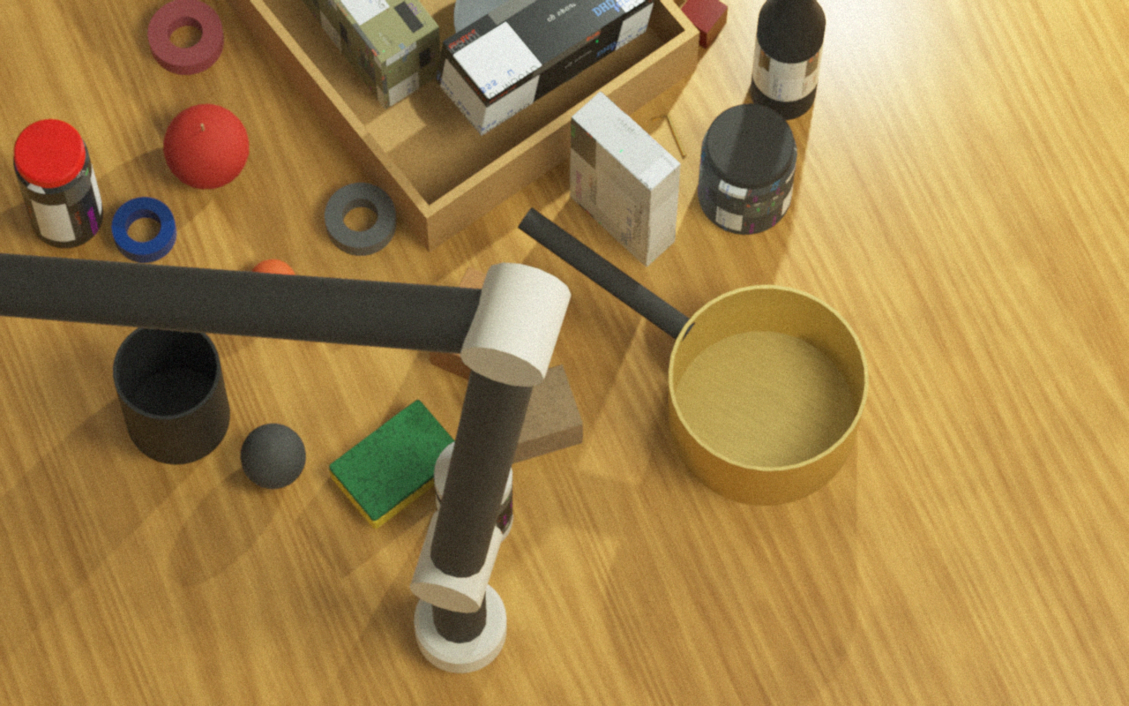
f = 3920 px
The camera sees the box located at column 624, row 178 at a depth of 11.0 ft.
The pot located at column 746, row 379 appears at a camera distance of 11.2 ft.
The range from the camera to the ball located at column 272, row 455 is 11.0 ft.
The estimated depth of point column 923, row 495 from the camera is 11.1 ft.
As far as I can tell, point column 631, row 464 is 11.2 ft from the camera.
Depth comparison of point column 740, row 127 and point column 162, row 294: the farther is point column 740, row 127.
The distance separating the ball located at column 272, row 455 and the box located at column 624, row 178 is roughly 1.3 ft.
